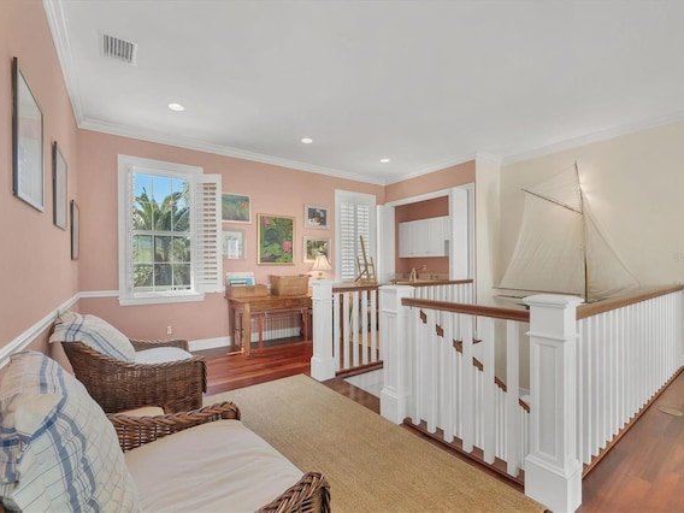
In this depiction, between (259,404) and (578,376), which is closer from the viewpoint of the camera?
(578,376)

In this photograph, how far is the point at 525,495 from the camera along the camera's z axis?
1.67 metres

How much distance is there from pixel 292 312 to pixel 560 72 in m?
4.22

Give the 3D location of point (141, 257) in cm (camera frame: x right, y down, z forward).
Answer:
(-249, 1, 392)

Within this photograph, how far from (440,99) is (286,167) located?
8.54 feet

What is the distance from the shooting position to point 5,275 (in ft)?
3.99

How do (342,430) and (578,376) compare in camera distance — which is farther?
(342,430)

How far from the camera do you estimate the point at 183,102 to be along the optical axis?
317 centimetres

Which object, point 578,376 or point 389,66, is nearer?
point 578,376

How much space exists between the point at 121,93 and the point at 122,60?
0.62 metres

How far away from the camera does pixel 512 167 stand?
495 cm

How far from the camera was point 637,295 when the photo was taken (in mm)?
2384

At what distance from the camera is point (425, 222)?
6.06 meters

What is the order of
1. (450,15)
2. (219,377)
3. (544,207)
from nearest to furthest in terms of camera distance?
(450,15) → (219,377) → (544,207)

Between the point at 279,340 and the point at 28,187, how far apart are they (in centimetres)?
381

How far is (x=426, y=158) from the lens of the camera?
5011 millimetres

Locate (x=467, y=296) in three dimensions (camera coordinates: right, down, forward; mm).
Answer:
(1736, 562, 4544)

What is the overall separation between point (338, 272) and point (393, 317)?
3.22m

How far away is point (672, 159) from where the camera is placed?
363cm

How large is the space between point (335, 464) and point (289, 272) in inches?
133

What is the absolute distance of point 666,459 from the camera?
200 centimetres

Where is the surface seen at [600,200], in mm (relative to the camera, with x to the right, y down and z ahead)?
(3168, -686, 4089)

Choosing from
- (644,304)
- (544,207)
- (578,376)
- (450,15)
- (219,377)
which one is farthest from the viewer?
(544,207)
